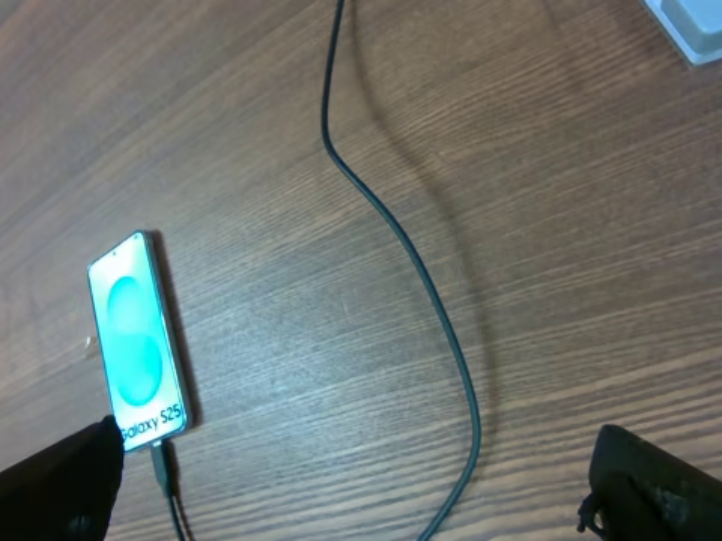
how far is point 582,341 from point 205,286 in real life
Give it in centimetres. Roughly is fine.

approximately 23 cm

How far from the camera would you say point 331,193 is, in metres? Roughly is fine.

approximately 0.29 m

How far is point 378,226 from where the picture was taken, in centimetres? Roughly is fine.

approximately 27 cm

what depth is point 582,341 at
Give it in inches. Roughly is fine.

approximately 8 in

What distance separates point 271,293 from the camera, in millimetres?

approximately 296 mm

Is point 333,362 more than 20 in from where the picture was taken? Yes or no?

no

